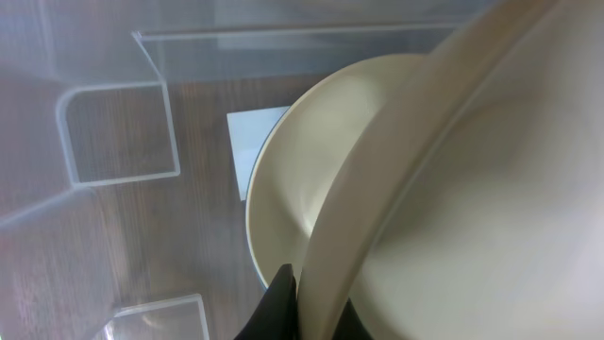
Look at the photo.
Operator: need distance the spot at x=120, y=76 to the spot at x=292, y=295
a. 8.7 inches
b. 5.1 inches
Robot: a.
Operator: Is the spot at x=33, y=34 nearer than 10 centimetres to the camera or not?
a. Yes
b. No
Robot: b.
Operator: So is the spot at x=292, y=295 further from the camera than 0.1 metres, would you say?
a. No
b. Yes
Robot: a.
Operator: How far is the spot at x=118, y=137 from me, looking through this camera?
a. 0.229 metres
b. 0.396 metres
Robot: a.
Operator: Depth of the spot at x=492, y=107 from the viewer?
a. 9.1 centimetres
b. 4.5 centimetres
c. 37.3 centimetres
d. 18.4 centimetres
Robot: a.
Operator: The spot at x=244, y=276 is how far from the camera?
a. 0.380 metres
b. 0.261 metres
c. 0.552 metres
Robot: b.
